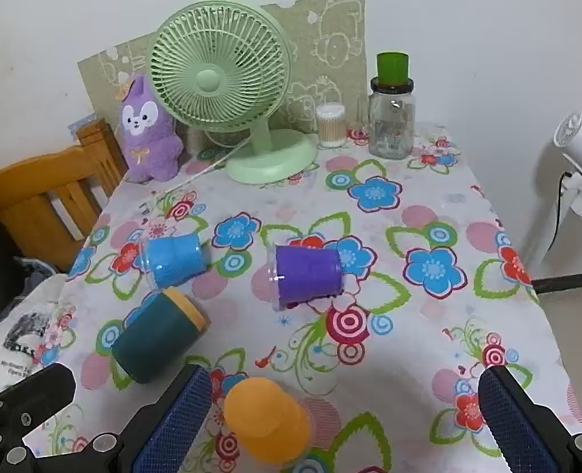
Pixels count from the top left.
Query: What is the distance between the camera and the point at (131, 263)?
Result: Roughly 54.5 centimeters.
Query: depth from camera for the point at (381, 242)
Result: Depth: 47.8 centimeters.
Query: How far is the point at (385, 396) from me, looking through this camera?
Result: It's roughly 32.1 centimeters from the lens.
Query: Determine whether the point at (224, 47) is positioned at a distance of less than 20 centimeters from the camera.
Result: no
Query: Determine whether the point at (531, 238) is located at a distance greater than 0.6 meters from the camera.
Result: yes
